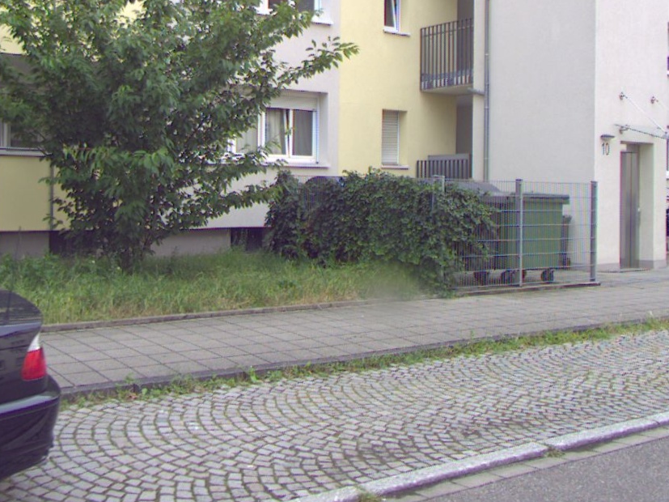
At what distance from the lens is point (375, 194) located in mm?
11558

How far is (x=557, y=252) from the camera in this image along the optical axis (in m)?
12.9

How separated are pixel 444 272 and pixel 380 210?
1168 mm

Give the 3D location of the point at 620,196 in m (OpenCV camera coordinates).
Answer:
(5.29, -1.05, 16.47)

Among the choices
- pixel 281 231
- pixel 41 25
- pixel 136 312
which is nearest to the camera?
pixel 136 312

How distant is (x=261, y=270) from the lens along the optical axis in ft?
32.9

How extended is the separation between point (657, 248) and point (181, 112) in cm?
1070

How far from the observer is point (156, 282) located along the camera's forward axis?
9016 mm

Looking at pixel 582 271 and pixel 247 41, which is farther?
pixel 582 271

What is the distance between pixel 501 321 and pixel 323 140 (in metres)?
8.05

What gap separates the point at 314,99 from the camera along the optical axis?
16.4 metres

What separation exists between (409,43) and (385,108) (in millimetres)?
1474

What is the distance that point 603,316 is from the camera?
977 cm

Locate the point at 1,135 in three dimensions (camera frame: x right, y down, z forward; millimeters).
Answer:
(-6050, -1979, 13628)

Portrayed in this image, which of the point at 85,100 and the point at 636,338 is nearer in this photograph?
the point at 636,338

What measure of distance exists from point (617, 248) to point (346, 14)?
22.4 ft

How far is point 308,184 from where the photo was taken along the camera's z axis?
13.0 metres

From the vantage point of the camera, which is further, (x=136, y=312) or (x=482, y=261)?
(x=482, y=261)

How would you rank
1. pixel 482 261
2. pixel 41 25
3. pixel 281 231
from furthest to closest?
pixel 281 231, pixel 482 261, pixel 41 25

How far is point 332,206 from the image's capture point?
12.4 meters

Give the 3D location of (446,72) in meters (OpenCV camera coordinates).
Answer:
(2.28, -3.62, 17.23)

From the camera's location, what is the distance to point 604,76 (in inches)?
599

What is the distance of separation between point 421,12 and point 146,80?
10.5 meters
